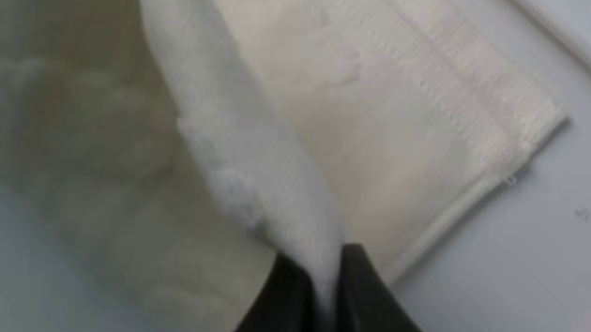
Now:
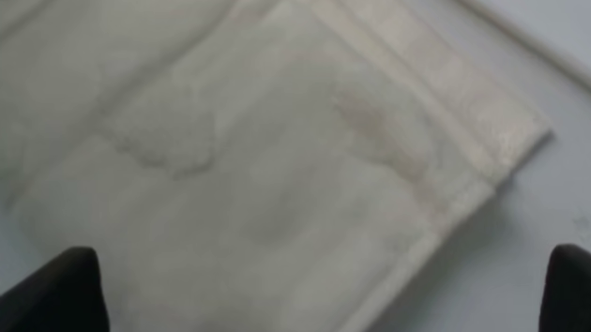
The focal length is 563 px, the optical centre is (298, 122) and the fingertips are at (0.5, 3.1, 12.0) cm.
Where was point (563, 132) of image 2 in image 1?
[581, 120]
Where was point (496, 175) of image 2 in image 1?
[517, 160]
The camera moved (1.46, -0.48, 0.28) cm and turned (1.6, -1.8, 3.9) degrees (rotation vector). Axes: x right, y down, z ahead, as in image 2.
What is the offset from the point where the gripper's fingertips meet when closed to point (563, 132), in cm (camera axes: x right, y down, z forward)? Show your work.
Match in image 1: (581, 120)
Lens distortion: small
Without the rotation = (581, 120) rotated by (-1.6, 1.8, -3.9) degrees = (603, 116)
Disparity in x = 603 - 563 = 40 px
Pixels from centre = 603 - 298 = 305 px
Depth = (focal length × move right - pixels from centre × move ahead) / disparity = (563 × 1.46 - 305 × 0.28) / 40 = (821.98 - 85.4) / 40 = 736.58 / 40 = 18.4 cm
Right of the camera ≈ 8.5 cm
Down from the camera ≈ 0.3 cm
Offset = (right, down, depth) - fingertips = (8.5, 0.3, 18.4) - (0.5, 3.1, 12.0) = (8.0, -2.8, 6.4) cm
Between the fingers? no
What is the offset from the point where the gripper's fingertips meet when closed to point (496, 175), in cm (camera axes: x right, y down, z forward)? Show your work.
Match in image 1: (517, 160)
Lens distortion: small
Without the rotation = (517, 160) rotated by (-1.6, 1.8, -3.9) degrees = (541, 161)
Disparity in x = 541 - 496 = 45 px
Pixels from centre = 541 - 298 = 243 px
Depth = (focal length × move right - pixels from centre × move ahead) / disparity = (563 × 1.46 - 243 × 0.28) / 45 = (821.98 - 68.04) / 45 = 753.94 / 45 = 16.8 cm
Right of the camera = (x - centre x) × depth / focal length = (496 - 298) × 16.8 / 563 = 5.9 cm
Down from the camera = (y - centre y) × depth / focal length = (175 - 122) × 16.8 / 563 = 1.6 cm
Offset = (right, down, depth) - fingertips = (5.9, 1.6, 16.8) - (0.5, 3.1, 12.0) = (5.4, -1.5, 4.8) cm
Between the fingers? no
